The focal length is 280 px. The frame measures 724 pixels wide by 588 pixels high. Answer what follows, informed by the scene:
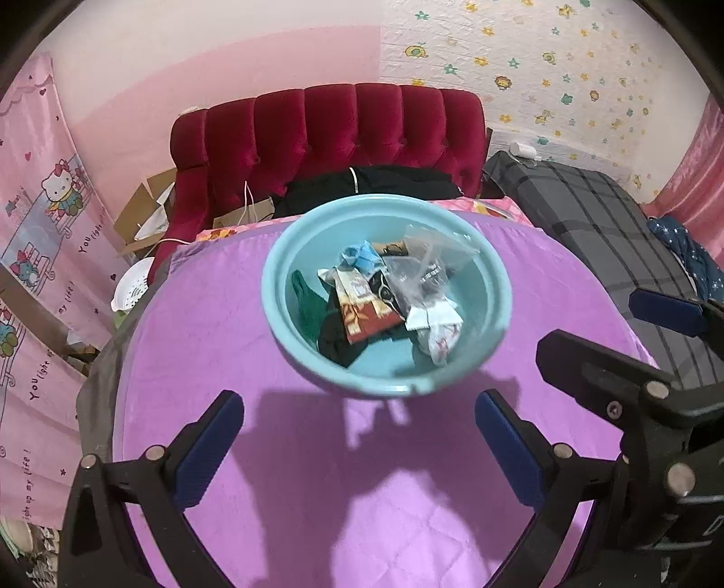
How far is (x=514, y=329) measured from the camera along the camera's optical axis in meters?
0.348

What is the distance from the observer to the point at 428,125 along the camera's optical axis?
861mm

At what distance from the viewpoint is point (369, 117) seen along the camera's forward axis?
32.79 inches

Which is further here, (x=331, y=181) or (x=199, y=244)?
(x=331, y=181)

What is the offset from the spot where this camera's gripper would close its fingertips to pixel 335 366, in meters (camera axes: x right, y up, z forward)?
(-0.018, -0.010, 0.102)

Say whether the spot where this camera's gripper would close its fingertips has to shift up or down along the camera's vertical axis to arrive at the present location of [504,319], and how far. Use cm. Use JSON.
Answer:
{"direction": "up", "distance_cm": 2.9}

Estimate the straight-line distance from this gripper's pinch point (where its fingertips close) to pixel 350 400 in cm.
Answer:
18.7

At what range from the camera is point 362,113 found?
822 mm

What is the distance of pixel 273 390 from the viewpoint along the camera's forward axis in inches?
12.16

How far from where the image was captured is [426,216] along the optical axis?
14.04 inches

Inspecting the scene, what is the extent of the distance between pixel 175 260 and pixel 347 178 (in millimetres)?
697

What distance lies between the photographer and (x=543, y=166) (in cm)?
103.1

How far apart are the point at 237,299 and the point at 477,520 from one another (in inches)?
16.60

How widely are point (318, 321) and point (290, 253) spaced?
8.9 cm

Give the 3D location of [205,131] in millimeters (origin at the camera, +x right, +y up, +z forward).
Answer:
(-557, 666, 746)

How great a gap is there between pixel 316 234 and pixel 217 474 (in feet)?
1.049

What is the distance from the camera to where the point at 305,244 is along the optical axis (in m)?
0.339

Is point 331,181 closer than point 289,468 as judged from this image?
No

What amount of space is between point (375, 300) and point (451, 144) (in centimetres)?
97.8

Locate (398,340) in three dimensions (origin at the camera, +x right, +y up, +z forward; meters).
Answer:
(0.052, -0.034, 0.344)

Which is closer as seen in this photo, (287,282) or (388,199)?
(287,282)

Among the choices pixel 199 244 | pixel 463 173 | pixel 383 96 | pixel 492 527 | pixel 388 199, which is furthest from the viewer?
pixel 463 173

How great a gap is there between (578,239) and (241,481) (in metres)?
1.196

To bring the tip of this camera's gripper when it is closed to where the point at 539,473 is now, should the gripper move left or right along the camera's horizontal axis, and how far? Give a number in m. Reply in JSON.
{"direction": "right", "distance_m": 0.055}

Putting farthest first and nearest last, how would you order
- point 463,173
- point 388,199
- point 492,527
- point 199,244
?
point 463,173, point 199,244, point 388,199, point 492,527

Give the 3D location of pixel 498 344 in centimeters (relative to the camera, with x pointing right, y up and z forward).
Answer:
(13.4, -3.0, 23.9)

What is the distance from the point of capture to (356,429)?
0.288 metres
